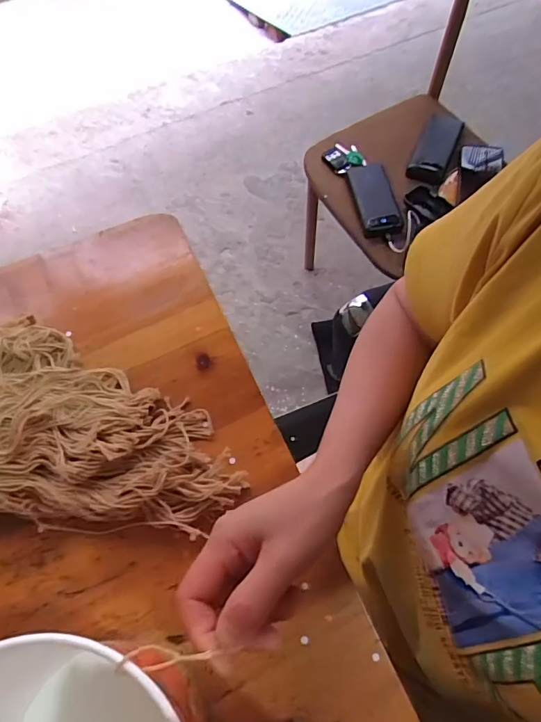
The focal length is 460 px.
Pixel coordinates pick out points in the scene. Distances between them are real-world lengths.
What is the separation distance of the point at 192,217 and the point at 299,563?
1222mm

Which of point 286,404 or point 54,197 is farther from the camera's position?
point 54,197

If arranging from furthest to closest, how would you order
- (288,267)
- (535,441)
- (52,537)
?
(288,267) → (52,537) → (535,441)

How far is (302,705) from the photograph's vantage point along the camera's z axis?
0.322 meters

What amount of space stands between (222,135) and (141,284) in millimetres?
1212

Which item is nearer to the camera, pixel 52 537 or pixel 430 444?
pixel 430 444

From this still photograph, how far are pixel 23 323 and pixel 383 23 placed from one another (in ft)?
6.252

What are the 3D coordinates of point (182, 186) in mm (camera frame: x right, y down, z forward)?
(-266, -529, 1394)

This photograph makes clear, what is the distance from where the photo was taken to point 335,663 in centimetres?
33.2

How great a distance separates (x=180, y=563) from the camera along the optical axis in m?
0.358

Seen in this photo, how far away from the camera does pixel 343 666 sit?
0.332 metres

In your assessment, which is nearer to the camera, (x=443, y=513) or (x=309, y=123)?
(x=443, y=513)

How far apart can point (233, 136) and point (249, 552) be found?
4.836 feet

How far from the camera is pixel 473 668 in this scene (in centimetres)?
27.3

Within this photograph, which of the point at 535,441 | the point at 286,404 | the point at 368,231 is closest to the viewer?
the point at 535,441

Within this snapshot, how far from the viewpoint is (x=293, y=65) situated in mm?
1588

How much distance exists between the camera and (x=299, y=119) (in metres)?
1.484

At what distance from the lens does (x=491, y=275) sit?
271mm

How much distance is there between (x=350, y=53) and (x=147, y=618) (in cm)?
186.6

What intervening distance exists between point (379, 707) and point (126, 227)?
0.475 meters

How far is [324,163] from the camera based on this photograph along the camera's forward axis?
0.906 m

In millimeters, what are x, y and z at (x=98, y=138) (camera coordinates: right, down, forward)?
(-554, -715, 1483)

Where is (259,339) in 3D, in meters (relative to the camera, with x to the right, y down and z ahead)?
(-0.030, -0.057, 1.194)
